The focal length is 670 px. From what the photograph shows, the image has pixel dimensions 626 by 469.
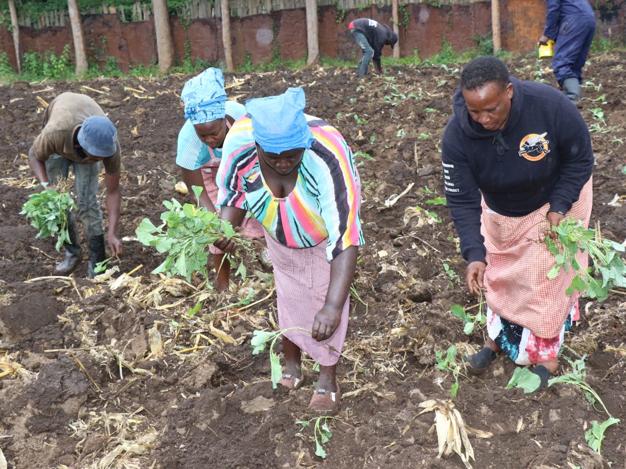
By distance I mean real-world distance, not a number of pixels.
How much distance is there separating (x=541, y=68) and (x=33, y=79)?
1057cm

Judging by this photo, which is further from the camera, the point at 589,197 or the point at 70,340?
the point at 70,340

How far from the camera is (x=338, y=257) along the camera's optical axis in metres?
2.94

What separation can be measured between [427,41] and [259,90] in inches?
234

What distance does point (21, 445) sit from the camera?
3.42 metres

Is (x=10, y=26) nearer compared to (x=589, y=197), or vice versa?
(x=589, y=197)

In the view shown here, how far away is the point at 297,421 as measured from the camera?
328 cm

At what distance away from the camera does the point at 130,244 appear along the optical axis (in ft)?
19.9

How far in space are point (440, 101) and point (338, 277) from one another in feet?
20.9

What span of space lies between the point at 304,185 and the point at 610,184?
4.18m

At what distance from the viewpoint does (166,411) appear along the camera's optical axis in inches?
138

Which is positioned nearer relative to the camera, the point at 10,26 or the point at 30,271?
the point at 30,271

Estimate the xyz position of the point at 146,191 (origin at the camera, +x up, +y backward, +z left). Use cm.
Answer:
(44, -703, 173)

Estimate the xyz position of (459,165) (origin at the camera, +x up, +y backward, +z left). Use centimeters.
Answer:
(33, -318, -69)

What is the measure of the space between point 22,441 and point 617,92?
25.1 feet

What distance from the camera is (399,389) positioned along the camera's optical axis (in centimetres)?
347

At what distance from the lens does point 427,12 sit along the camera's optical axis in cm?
1465

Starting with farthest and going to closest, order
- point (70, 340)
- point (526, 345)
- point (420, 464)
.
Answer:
point (70, 340), point (526, 345), point (420, 464)

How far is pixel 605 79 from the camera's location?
897 cm

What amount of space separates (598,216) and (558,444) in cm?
316

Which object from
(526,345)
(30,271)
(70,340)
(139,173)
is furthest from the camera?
(139,173)

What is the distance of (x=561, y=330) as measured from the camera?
3.40m

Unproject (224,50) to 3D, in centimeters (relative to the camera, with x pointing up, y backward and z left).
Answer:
(400, -1463, 191)
